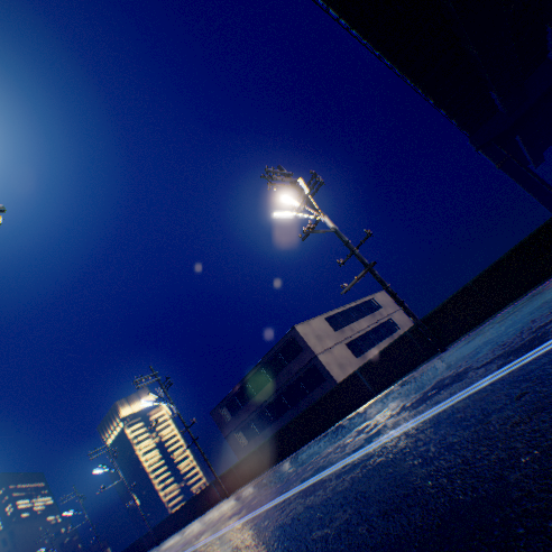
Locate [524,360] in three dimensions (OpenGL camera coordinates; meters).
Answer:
(3.31, -1.14, -4.71)

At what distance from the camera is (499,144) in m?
41.7

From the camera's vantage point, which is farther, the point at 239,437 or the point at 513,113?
the point at 513,113

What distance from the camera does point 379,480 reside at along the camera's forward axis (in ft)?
13.8

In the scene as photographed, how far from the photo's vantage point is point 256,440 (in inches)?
1332

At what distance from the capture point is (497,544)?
1852mm

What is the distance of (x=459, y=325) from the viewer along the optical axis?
1229cm

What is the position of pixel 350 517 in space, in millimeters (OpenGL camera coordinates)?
(824, -2660, -3731)

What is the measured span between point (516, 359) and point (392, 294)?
8.25 metres

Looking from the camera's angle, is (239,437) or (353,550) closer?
(353,550)

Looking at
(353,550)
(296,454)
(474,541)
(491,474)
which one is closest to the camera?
(474,541)

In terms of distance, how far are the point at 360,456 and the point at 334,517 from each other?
231 cm

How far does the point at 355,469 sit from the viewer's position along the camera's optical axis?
5.59 metres

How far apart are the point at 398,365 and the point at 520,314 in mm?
5992

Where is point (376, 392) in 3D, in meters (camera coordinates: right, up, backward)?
(4.15, -4.83, -14.44)

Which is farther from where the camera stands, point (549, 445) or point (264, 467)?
point (264, 467)

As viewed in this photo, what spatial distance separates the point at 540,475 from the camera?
2174mm

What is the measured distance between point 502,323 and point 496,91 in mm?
31099

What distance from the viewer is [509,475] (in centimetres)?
241

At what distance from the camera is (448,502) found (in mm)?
2631

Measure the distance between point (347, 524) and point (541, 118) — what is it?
67.5 metres

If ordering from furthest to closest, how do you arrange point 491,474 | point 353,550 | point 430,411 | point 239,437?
point 239,437
point 430,411
point 353,550
point 491,474

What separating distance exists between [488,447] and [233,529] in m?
7.86
